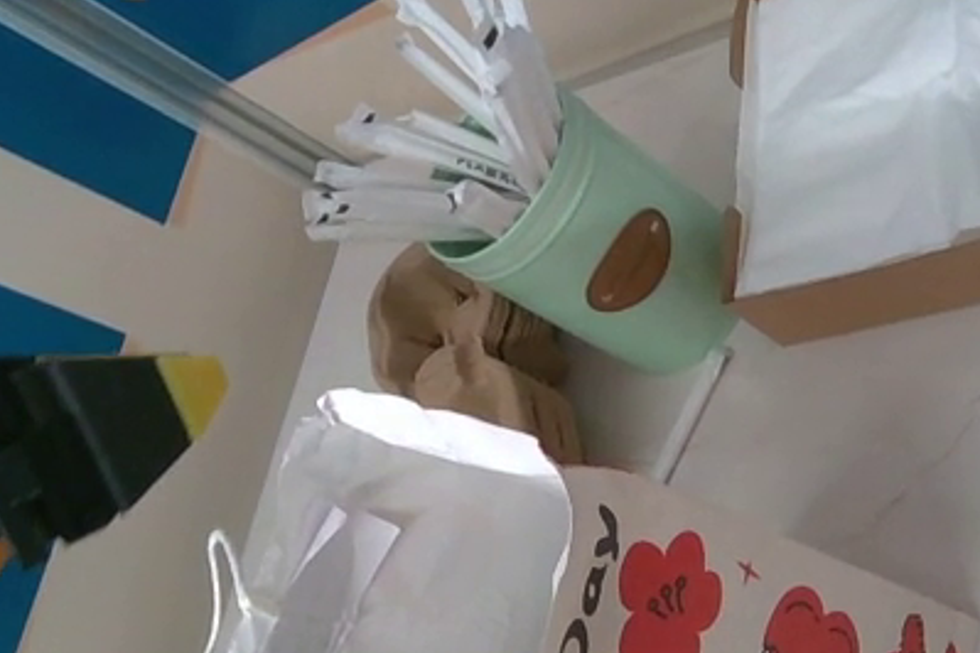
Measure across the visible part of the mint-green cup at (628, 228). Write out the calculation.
Physical size ≈ 9.8 cm
Opposite edges: (554, 322), (672, 174)
Size in pixels = sqrt((672 - 554)^2 + (322 - 174)^2) = 189 px
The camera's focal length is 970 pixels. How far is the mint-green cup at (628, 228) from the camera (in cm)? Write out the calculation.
Depth = focal length * physical size / size in pixels = 970 * 9.8 / 189 = 50.3 cm
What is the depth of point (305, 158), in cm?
96.4
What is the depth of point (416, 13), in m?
0.472
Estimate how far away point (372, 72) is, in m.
0.821
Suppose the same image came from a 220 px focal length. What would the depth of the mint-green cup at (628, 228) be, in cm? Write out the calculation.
Depth = focal length * physical size / size in pixels = 220 * 9.8 / 189 = 11.4 cm
